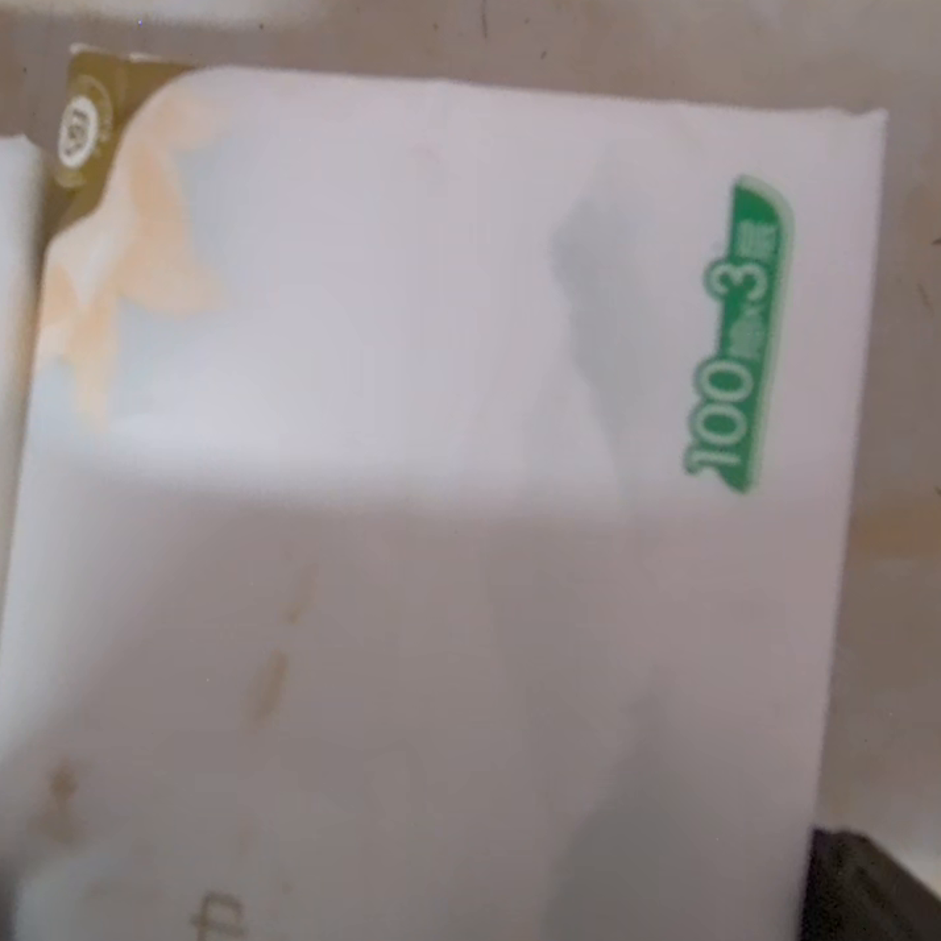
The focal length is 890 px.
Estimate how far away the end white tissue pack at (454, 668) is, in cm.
9.1
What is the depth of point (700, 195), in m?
0.088
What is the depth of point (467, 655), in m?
0.088
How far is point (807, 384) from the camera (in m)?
0.087
